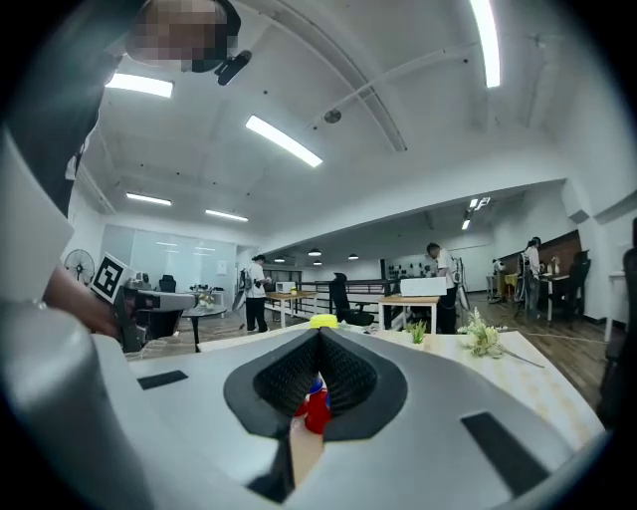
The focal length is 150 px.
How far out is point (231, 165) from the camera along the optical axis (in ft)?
9.801

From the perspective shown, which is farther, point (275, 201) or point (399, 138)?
point (275, 201)

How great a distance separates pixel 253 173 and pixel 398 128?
3.346 metres

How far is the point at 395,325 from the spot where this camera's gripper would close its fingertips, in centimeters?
313.3

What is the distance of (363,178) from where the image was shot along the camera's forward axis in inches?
117.37

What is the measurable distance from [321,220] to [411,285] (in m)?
2.508

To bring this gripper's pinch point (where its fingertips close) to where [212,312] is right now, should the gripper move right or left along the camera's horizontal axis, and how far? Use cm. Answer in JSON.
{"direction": "left", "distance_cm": 111.0}

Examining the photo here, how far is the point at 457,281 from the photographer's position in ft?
5.786

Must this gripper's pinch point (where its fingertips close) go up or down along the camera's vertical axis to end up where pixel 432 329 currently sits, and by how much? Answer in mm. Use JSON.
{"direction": "down", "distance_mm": 835}

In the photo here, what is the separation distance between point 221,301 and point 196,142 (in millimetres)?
3962

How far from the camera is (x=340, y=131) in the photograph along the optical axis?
2296mm

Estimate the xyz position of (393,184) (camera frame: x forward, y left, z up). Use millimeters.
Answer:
(2522, -1397, 1296)

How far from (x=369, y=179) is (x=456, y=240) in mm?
3906

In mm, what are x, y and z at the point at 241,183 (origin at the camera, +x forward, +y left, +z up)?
(3685, 2163, 1938)

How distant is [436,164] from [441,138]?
599 millimetres

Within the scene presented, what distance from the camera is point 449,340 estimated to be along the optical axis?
1.607ft

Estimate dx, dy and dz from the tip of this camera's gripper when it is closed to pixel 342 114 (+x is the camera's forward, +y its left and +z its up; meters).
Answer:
(1.840, -0.396, 2.364)

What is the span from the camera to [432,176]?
2.033 m

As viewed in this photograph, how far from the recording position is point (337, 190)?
3442 millimetres

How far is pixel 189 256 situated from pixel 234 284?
1680 millimetres

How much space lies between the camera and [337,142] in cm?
254.9

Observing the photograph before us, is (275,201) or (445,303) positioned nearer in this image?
(445,303)

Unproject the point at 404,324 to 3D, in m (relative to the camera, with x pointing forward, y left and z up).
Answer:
(2.551, -1.661, -1.378)

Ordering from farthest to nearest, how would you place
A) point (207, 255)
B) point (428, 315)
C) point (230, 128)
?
point (207, 255), point (428, 315), point (230, 128)

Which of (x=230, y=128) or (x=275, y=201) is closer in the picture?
(x=230, y=128)

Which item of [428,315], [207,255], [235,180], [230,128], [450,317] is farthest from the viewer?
[207,255]

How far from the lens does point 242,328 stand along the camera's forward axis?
2926mm
